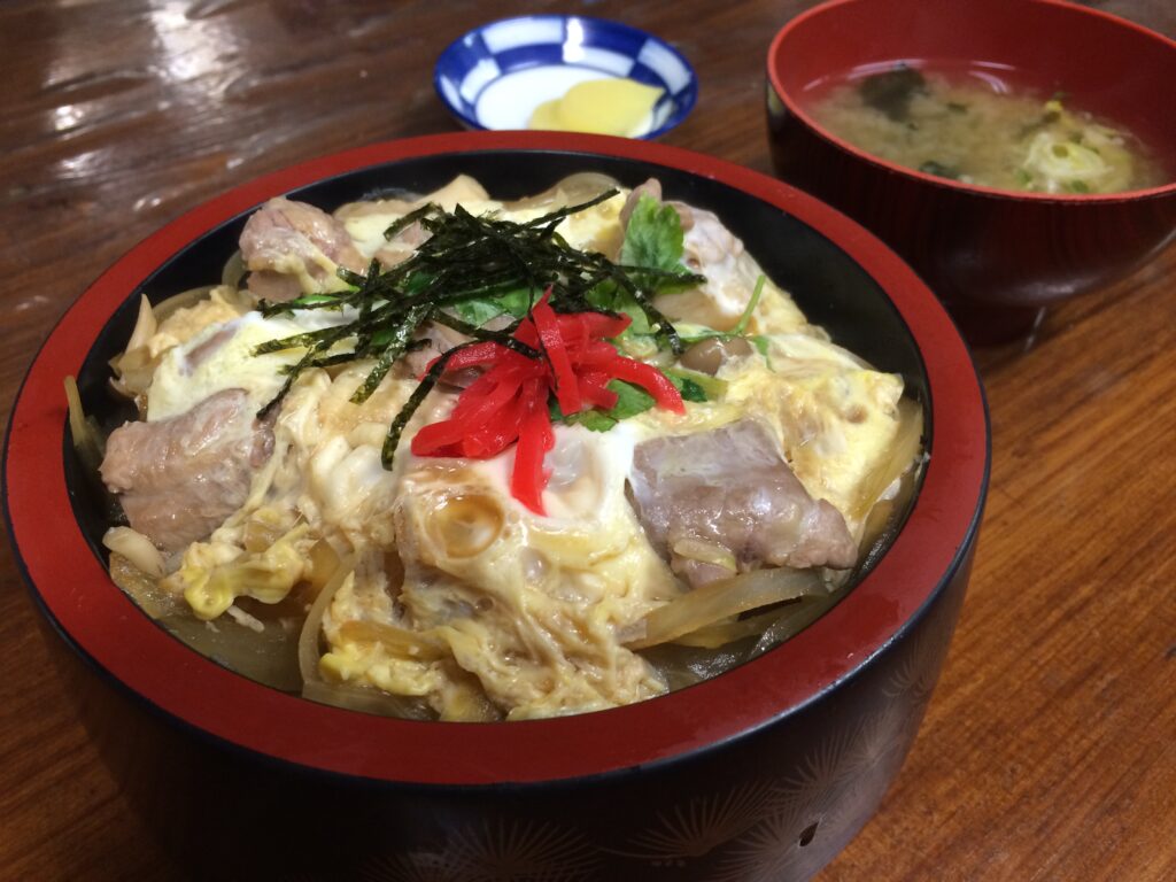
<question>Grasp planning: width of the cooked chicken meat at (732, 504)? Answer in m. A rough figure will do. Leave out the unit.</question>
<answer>0.03</answer>
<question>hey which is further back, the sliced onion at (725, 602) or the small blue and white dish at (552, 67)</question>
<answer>small blue and white dish</answer>
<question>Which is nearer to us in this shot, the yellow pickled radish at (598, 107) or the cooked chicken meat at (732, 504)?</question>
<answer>cooked chicken meat</answer>
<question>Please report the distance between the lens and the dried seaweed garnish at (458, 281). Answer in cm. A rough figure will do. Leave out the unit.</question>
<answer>30</answer>
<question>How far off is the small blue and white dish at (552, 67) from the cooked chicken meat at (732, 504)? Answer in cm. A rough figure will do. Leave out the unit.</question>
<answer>31</answer>
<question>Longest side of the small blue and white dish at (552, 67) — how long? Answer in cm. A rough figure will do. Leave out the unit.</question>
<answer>9</answer>
